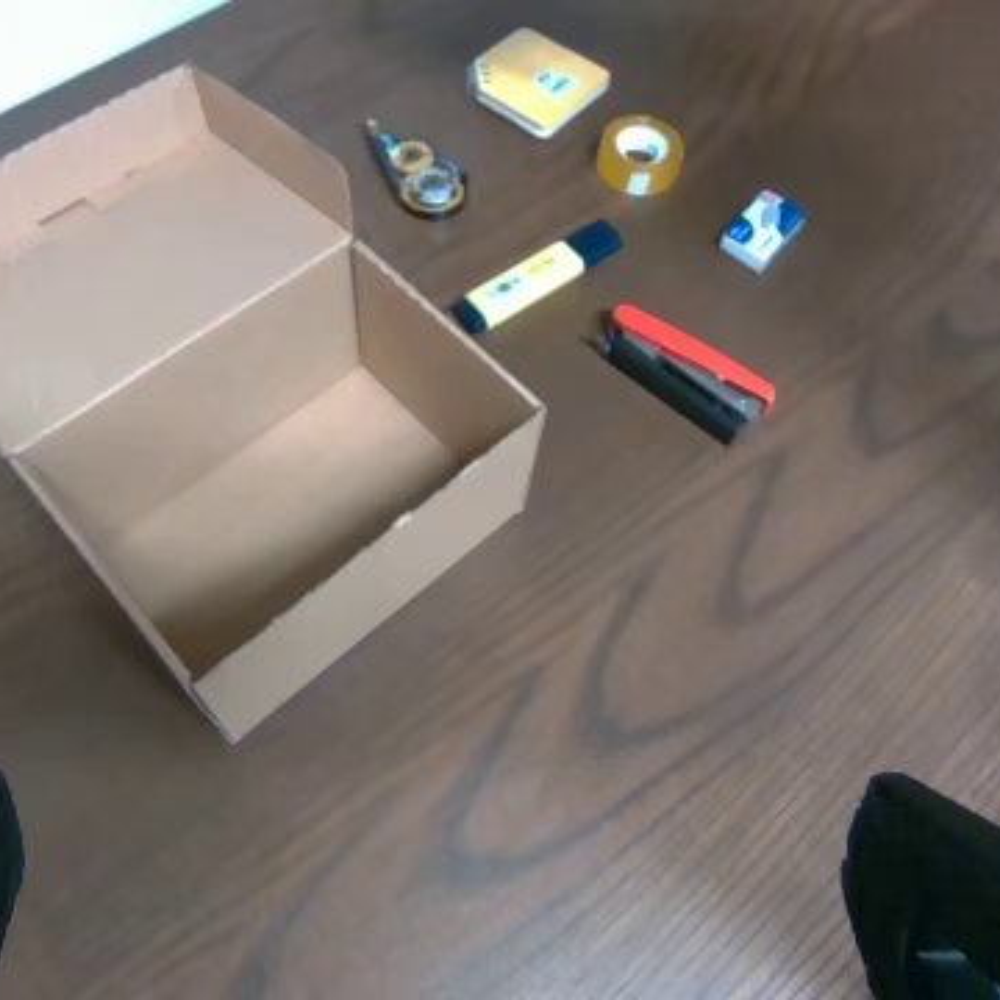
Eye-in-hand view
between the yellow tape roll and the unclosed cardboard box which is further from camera yellow tape roll
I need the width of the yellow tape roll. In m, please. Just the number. 0.053
